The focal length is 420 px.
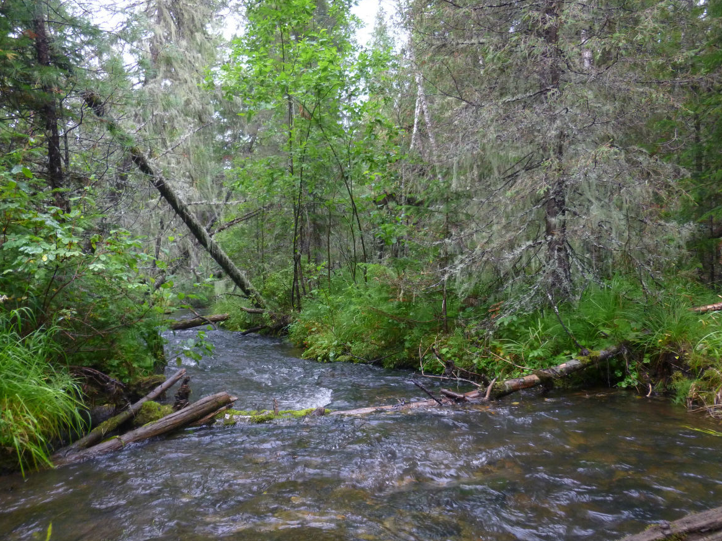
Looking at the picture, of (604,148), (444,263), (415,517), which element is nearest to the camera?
(415,517)

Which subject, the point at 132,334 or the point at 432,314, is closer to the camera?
the point at 132,334

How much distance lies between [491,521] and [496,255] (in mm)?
4157

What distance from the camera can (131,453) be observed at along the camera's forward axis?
4040mm

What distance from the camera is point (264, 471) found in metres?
3.65

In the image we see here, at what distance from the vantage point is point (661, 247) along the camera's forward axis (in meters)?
5.77

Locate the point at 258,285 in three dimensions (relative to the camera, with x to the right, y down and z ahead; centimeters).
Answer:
(-322, 49, 1334)

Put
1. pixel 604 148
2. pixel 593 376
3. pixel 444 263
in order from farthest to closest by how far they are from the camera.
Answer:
pixel 444 263 > pixel 593 376 > pixel 604 148

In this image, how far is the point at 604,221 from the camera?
579cm

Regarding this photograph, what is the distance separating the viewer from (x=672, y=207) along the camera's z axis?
575cm

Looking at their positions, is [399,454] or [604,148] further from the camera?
[604,148]

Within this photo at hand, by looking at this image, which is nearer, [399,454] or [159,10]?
[399,454]

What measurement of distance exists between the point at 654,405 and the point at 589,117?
3.76m

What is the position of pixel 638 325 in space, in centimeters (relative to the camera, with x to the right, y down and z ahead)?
(379, 76, 570)

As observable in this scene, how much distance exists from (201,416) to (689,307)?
21.4 ft

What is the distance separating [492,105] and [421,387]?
408 centimetres

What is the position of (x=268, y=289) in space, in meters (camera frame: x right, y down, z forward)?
(-2.83, 0.59, 12.90)

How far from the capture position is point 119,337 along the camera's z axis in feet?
16.3

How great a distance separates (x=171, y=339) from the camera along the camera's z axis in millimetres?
10160

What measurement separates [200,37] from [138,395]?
14.0 metres

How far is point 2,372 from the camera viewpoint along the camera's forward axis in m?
3.63

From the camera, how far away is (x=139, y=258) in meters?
5.07

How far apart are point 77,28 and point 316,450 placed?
6.39 metres
